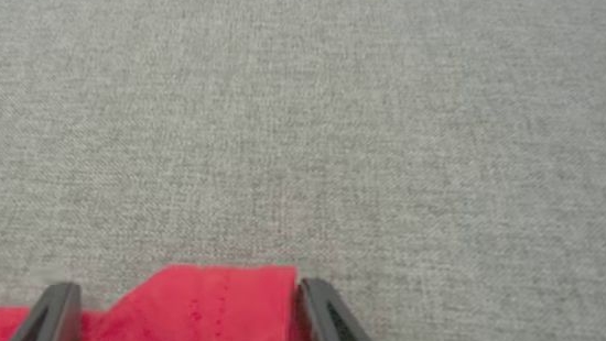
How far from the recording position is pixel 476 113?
15.6 cm

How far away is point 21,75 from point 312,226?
10.4 cm

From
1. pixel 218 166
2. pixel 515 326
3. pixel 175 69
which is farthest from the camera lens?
pixel 175 69

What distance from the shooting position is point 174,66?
0.547 ft

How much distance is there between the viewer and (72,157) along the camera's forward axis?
13.8cm

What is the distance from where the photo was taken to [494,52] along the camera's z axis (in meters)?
0.176

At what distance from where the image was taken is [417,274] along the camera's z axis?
0.394ft

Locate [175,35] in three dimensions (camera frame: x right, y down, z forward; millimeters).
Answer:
(-41, -43, 178)

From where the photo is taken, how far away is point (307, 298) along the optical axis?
103 millimetres

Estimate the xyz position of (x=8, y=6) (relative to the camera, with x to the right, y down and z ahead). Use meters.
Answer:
(-0.105, -0.060, 0.191)

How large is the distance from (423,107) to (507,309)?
62 millimetres

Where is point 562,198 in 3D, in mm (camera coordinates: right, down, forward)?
(59, 7, 138)

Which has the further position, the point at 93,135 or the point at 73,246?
the point at 93,135

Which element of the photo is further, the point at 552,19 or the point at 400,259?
the point at 552,19

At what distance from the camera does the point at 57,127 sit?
0.146 meters

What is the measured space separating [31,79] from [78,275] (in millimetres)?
77

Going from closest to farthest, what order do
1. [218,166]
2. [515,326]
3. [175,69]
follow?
[515,326] < [218,166] < [175,69]

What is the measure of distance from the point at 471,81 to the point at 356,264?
71mm

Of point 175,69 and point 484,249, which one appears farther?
point 175,69

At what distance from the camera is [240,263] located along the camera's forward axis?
118 millimetres

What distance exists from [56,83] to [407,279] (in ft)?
0.379

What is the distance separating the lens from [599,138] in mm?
153

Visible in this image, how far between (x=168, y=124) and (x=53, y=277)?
0.054 meters
